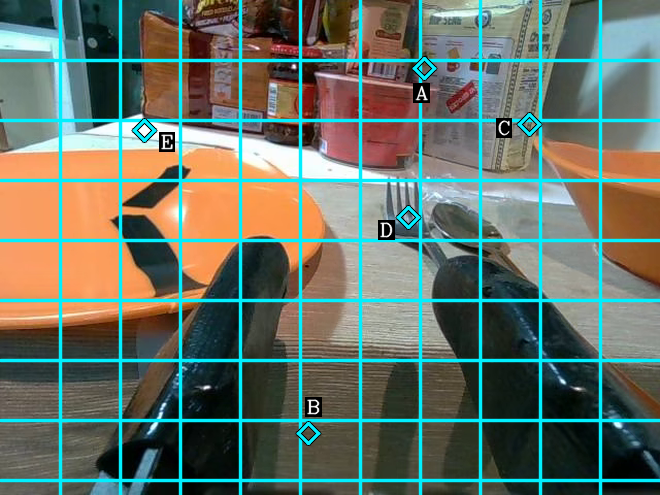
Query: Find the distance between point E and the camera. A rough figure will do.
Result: roughly 49 cm
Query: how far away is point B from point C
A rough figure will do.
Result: roughly 47 cm
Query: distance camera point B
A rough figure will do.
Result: roughly 17 cm
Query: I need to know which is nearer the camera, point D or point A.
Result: point D
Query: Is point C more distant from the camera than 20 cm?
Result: yes
